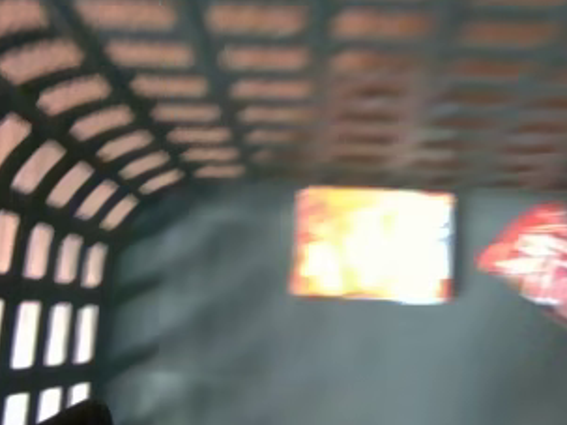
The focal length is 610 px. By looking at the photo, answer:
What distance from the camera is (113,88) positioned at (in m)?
0.234

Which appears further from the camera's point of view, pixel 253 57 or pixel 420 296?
pixel 420 296

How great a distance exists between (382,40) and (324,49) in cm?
2.0

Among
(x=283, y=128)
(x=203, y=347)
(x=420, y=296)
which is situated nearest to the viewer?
(x=283, y=128)

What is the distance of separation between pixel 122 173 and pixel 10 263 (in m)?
0.063

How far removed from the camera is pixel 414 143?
260 mm

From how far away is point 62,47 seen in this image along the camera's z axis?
8.18 inches

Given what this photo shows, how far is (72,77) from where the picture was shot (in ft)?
0.729

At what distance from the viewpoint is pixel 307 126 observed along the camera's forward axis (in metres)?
0.254

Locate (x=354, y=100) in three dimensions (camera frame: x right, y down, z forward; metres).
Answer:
(0.027, -0.042, 0.228)

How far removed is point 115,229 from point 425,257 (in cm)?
15.3

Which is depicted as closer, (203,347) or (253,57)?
(253,57)

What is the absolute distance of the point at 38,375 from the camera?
0.881ft

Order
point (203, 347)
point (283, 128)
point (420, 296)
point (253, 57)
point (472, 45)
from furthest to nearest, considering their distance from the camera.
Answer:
point (203, 347), point (420, 296), point (283, 128), point (253, 57), point (472, 45)

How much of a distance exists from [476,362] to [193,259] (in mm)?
158

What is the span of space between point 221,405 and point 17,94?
0.176 meters

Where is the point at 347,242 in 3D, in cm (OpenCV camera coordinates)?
(3.2, 1.5, 29.9)

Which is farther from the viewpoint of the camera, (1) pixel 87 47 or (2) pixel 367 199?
(2) pixel 367 199

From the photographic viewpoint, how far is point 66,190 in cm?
27.1

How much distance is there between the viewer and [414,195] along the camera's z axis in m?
0.302

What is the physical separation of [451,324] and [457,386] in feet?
0.105

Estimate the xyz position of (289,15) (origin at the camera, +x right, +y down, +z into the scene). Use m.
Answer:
(0.002, -0.058, 0.182)

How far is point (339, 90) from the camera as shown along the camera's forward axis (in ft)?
0.731
